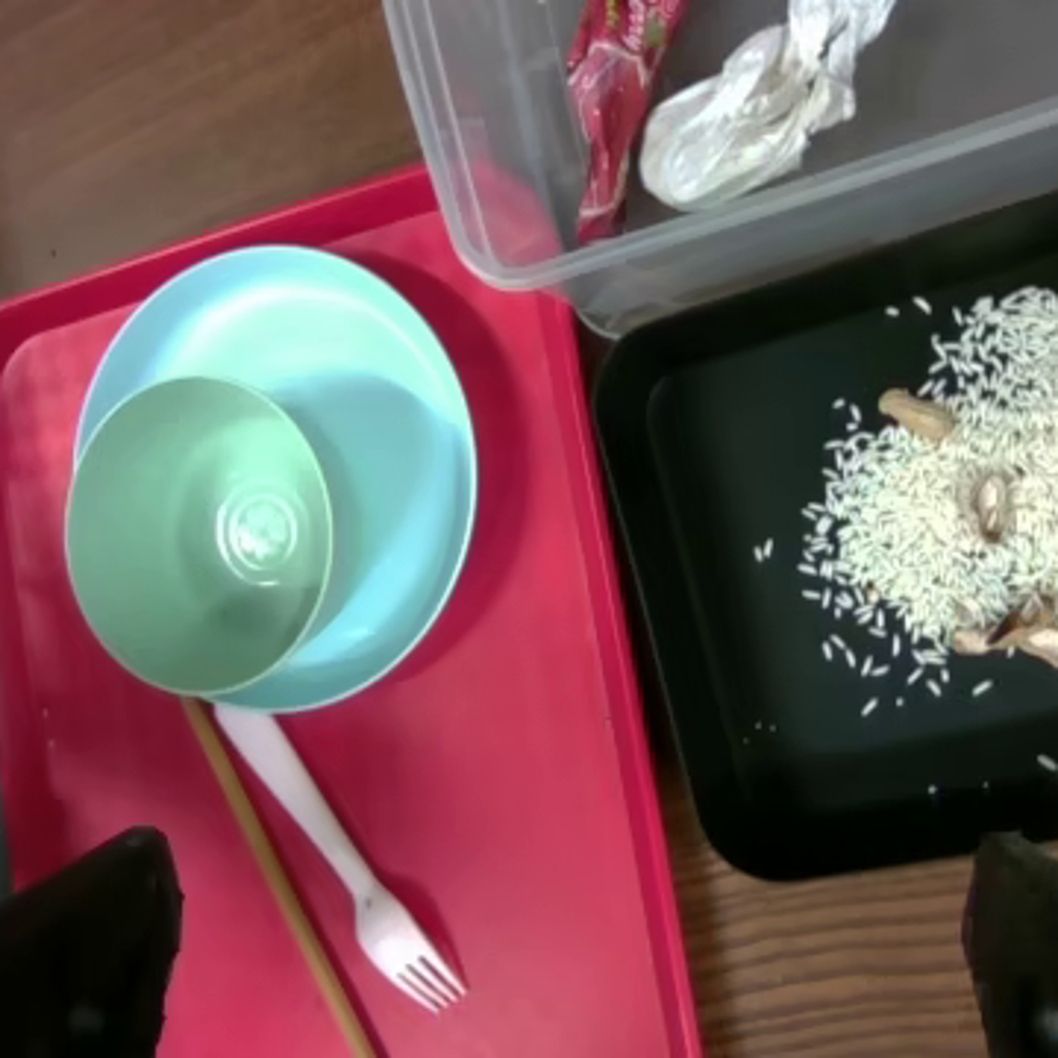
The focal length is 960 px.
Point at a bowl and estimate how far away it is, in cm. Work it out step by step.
Location: (198, 524)
Edges: (198, 380), (198, 695)
Apparent span = 695 - 380 = 315 px
Real span ≈ 12.0 cm
Depth = focal length × real span / apparent span = 960 × 12.0 / 315 = 36.6 cm
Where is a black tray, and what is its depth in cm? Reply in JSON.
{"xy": [830, 789], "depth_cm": 33.4}
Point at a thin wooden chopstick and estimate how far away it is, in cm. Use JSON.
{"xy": [321, 968], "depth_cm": 38.8}
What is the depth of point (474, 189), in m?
0.28
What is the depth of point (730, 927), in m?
0.35
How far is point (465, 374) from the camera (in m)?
0.37
